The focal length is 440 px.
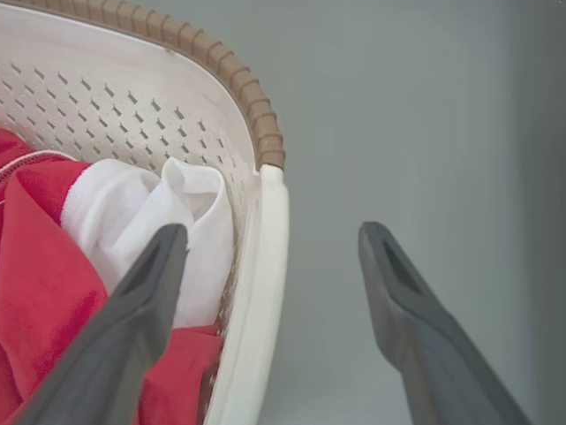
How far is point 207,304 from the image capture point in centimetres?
21.2

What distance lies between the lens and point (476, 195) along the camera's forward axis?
0.29 m

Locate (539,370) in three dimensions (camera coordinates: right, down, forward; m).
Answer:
(0.155, 0.095, 0.254)

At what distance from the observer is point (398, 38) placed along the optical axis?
0.33 meters

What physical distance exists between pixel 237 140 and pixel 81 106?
0.10 meters

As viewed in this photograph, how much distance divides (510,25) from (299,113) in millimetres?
185

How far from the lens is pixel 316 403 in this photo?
0.807 ft

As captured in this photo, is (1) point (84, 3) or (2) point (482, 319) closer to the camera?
(1) point (84, 3)

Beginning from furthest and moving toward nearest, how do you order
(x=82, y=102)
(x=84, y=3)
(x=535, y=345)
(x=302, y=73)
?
(x=302, y=73) > (x=535, y=345) > (x=82, y=102) > (x=84, y=3)

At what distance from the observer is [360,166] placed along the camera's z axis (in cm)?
29.5

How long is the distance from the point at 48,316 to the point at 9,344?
17 millimetres

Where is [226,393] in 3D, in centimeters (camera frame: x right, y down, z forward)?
(-1.4, 4.6, 10.9)

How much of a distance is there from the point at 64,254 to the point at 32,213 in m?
0.03

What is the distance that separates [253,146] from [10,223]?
4.87 inches

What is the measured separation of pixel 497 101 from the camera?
31.4 cm

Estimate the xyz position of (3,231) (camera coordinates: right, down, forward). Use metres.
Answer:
(-0.123, 0.008, 0.191)

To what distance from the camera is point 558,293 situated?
0.883 ft

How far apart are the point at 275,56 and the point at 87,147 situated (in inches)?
6.04

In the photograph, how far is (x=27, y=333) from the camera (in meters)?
0.17

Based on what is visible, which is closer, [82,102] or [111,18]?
[111,18]

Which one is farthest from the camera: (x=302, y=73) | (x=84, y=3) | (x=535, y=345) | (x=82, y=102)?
(x=302, y=73)

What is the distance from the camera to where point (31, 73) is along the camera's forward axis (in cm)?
20.7
